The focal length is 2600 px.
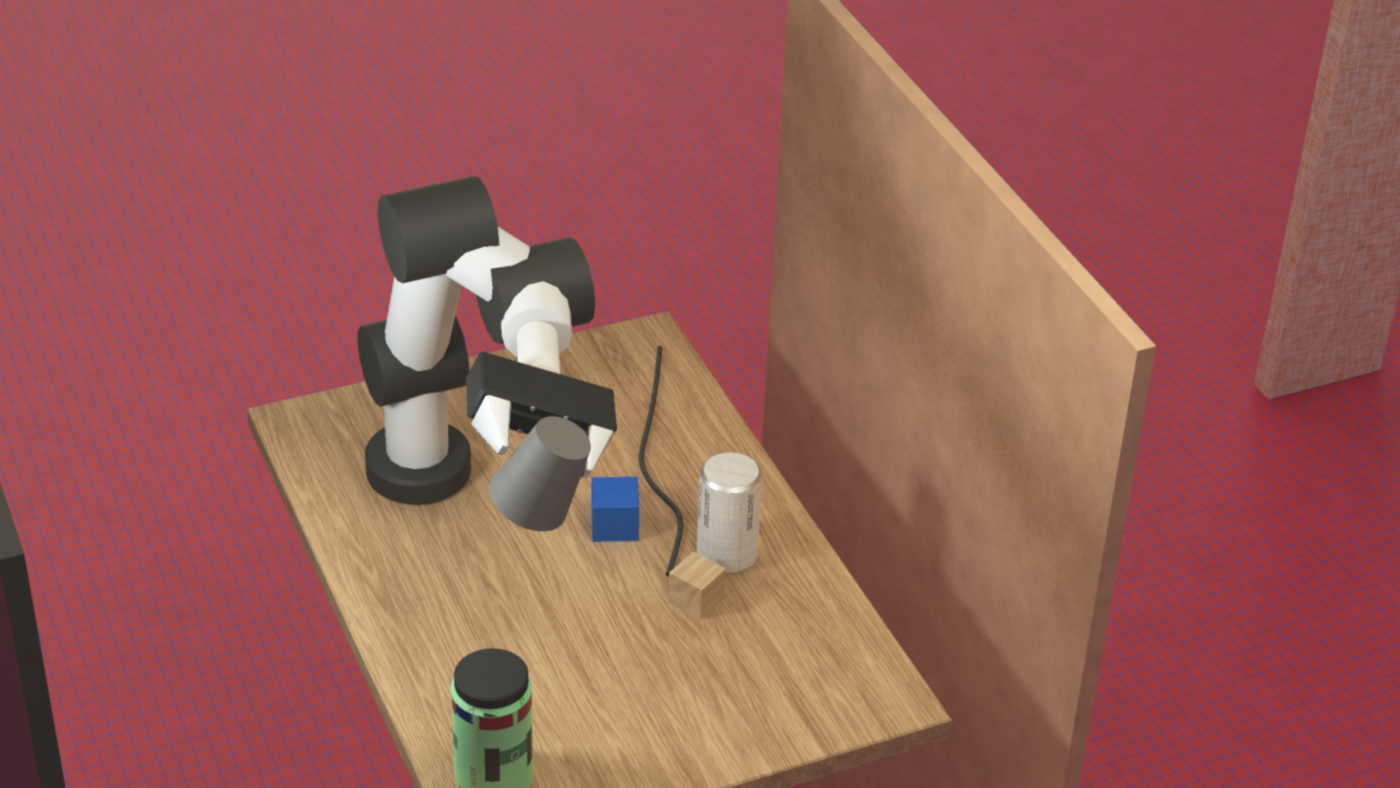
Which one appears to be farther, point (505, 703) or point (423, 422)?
point (423, 422)

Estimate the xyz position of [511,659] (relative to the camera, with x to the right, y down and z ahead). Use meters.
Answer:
(-0.181, 0.254, 2.488)

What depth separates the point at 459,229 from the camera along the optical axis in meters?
2.56

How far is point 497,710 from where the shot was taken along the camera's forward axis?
2457mm

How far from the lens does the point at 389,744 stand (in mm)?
3603

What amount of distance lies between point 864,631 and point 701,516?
0.697 ft

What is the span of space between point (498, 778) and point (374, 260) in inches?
83.17

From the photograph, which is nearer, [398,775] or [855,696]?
[855,696]

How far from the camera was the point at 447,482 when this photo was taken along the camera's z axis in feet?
9.42

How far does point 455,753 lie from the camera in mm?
2520

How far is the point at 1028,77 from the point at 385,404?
99.27 inches

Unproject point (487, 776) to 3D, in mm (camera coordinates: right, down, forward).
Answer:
(-205, 369, 2507)

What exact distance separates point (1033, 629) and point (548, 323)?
62.6cm

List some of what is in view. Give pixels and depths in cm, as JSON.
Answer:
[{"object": "cup", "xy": [542, 475], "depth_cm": 239.9}]

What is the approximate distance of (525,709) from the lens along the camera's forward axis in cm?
247.7

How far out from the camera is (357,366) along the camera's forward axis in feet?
13.99

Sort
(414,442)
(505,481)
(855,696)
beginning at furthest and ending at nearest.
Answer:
(414,442), (855,696), (505,481)

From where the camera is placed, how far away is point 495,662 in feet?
8.15
